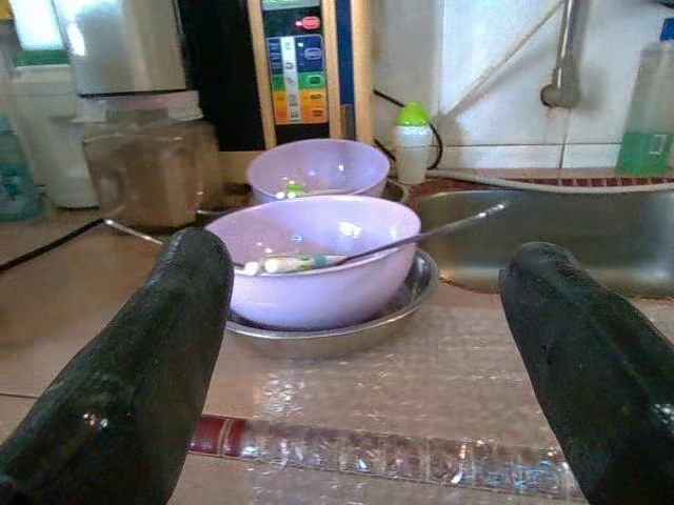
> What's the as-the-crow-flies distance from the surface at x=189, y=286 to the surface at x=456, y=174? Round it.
Around 59 centimeters, point to point.
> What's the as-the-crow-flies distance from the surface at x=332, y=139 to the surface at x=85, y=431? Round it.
Around 46 centimeters, point to point.
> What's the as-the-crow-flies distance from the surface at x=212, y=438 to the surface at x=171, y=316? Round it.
Around 18 centimeters, point to point.
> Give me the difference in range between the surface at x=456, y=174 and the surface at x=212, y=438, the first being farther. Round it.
About 40 centimeters further away.
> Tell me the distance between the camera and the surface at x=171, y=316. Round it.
The depth is 7 centimeters.
